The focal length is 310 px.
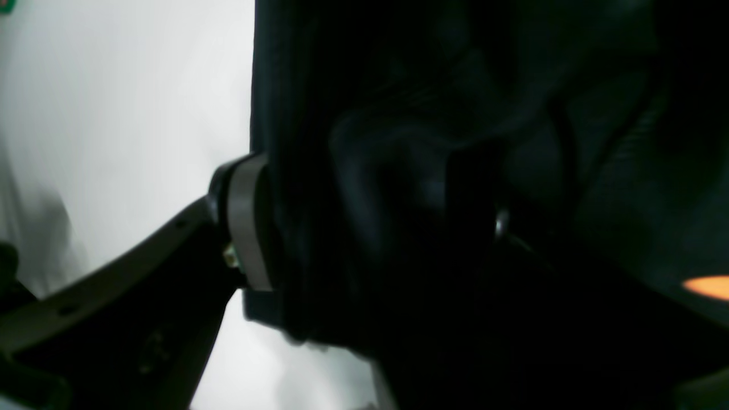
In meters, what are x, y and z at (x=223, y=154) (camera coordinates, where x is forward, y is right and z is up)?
(0.202, -0.092, 0.033)

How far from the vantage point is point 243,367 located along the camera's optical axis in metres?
0.212

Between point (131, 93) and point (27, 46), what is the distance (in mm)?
174

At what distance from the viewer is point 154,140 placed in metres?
0.229

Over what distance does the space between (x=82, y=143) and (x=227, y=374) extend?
0.234m

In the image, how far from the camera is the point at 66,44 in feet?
0.868

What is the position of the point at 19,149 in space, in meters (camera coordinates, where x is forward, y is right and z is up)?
(0.320, -0.363, 0.059)

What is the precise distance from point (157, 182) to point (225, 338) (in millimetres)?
125

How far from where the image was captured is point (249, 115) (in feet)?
0.625

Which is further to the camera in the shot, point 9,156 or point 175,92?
point 9,156

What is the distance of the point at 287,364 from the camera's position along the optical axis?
19.6cm

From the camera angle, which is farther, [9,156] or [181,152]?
[9,156]

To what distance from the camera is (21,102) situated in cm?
30.8

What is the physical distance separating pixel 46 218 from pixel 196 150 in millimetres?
231

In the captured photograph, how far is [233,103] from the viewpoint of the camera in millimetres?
195

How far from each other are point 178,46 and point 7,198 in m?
0.321

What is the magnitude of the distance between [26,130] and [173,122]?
22.8 centimetres

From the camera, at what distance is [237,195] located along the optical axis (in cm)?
8.2

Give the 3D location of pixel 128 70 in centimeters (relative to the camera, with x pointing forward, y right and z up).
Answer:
(23.3, -17.9, 10.2)

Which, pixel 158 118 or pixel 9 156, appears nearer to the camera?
pixel 158 118

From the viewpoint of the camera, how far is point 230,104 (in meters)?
0.196
